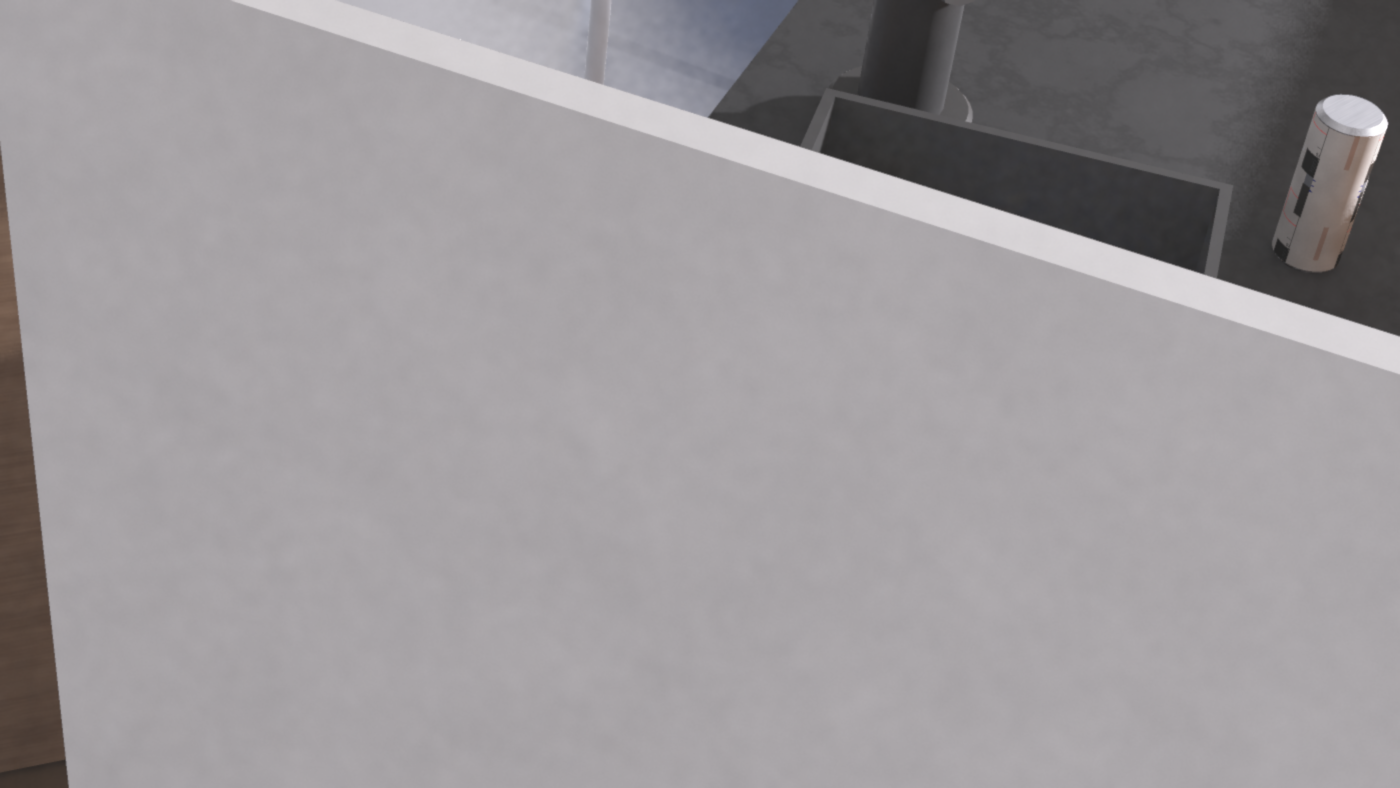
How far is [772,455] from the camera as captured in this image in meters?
0.876

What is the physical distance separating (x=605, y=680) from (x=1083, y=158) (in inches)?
32.06

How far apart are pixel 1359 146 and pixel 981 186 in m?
0.281

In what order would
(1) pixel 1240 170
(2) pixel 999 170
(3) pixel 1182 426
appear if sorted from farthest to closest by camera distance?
(1) pixel 1240 170, (2) pixel 999 170, (3) pixel 1182 426

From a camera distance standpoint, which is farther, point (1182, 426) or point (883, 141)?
point (883, 141)

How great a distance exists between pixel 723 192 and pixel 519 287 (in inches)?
4.03

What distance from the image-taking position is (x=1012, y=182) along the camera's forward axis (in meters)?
1.708

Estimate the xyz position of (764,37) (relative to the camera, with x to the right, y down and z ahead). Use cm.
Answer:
(9.6, -53.2, 349.9)

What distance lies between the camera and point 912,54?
5.901 ft

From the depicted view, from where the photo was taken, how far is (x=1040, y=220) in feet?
5.647

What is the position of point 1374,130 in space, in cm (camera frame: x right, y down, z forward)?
(49.5, -19.4, 172.2)

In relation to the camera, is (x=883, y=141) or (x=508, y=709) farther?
(x=883, y=141)

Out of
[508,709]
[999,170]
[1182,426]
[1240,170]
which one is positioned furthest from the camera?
[1240,170]

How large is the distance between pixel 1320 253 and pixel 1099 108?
0.833 ft

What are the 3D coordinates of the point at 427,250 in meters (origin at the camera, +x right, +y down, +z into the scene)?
(-0.103, -0.054, 0.883)

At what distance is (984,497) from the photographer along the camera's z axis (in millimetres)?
848

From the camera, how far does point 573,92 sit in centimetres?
82.6

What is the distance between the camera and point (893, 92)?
1.823 m

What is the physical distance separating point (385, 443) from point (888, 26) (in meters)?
0.933

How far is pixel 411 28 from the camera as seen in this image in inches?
33.34

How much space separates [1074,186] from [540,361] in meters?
0.879

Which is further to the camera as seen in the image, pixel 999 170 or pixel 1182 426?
pixel 999 170

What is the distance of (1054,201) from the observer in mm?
1708
